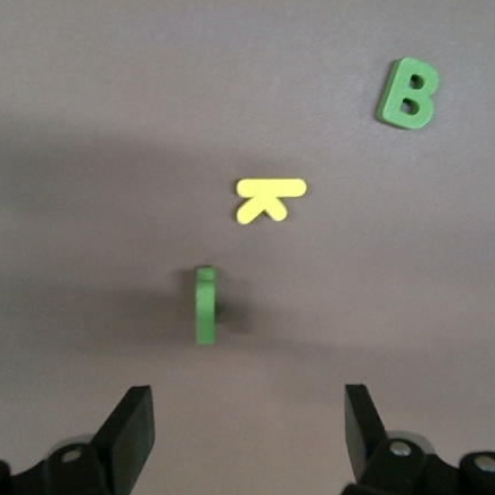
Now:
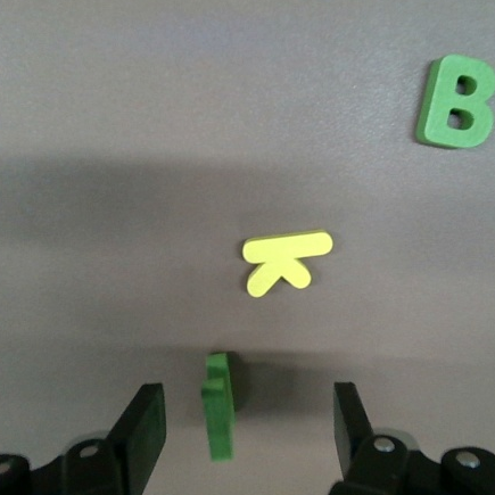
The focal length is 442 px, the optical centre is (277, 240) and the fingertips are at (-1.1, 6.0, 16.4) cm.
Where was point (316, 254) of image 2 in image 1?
[293, 195]
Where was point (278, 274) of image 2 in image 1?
[261, 208]
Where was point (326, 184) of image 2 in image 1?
[305, 144]
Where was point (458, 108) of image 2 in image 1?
[409, 98]
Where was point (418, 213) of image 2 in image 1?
[372, 174]
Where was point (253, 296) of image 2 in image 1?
[240, 223]
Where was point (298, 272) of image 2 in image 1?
[277, 208]
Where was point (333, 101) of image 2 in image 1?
[318, 81]
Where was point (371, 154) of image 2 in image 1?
[342, 124]
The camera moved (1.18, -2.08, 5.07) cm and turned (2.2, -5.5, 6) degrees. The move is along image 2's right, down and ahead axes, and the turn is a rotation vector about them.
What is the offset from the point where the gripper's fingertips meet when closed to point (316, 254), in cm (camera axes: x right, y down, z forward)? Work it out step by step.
Same point in image 1: (293, 195)
Lens distortion: small
Corrected for the turn = (293, 195) rotated by (-2.2, 5.5, -6) degrees = (332, 208)
Parallax in y = 208 − 254 = -46 px
Pixels from centre = 208 − 240 = -32 px
Depth = (focal length × move down − pixels from centre × move ahead) ÷ parallax = (442 × (-2.08) − (-32) × 5.07) ÷ (-46) = (-919.36 − (-162.24)) ÷ (-46) = -757.12 ÷ (-46) = 16.5 cm
Right of the camera = (x − centre x) × depth ÷ focal length = (316 − 277) × 16.5 ÷ 442 = 1.5 cm
Down from the camera = (y − centre y) × depth ÷ focal length = (254 − 240) × 16.5 ÷ 442 = 0.5 cm
From the fingertips = (right, down, depth) − fingertips = (1.5, 0.5, 16.5) − (-1.1, 6.0, 16.4) = (2.6, -5.5, 0.1) cm
Between the fingers? no
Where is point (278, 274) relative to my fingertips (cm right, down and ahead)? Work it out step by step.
Same point in image 1: (261, 208)
Lens distortion: small
Corrected for the turn = (261, 208) rotated by (-2.2, 5.5, -6) degrees = (301, 225)
Parallax in y = 225 − 274 = -49 px
Pixels from centre = 225 − 240 = -15 px
Depth = (focal length × move down − pixels from centre × move ahead) ÷ parallax = (442 × (-2.08) − (-15) × 5.07) ÷ (-49) = (-919.36 − (-76.05)) ÷ (-49) = -843.31 ÷ (-49) = 17.2 cm
Right of the camera = (x − centre x) × depth ÷ focal length = (278 − 277) × 17.2 ÷ 442 = 0.0 cm
Down from the camera = (y − centre y) × depth ÷ focal length = (274 − 240) × 17.2 ÷ 442 = 1.3 cm
From the fingertips = (right, down, depth) − fingertips = (0.0, 1.3, 17.2) − (-1.1, 6.0, 16.4) = (1.1, -4.7, 0.8) cm
Between the fingers? no
